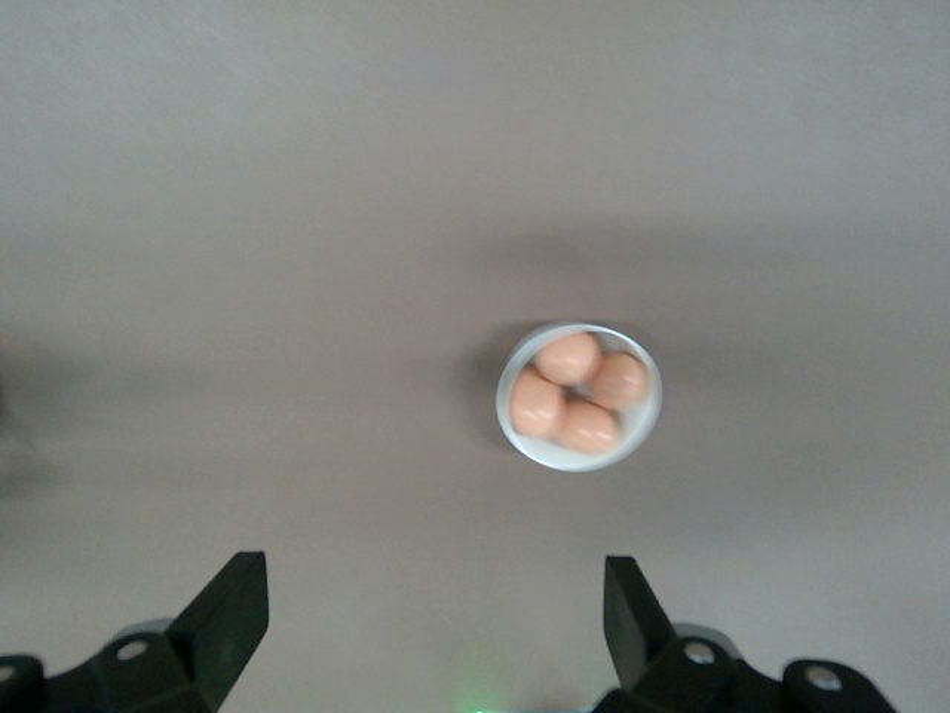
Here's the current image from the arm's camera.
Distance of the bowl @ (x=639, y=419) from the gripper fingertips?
32.3 centimetres

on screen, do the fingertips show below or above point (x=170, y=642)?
above

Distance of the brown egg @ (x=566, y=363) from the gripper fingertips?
26.9 centimetres

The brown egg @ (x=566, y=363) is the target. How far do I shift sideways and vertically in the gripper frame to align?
7.7 centimetres to the right, 2.7 centimetres up

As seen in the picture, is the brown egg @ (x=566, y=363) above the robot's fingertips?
yes

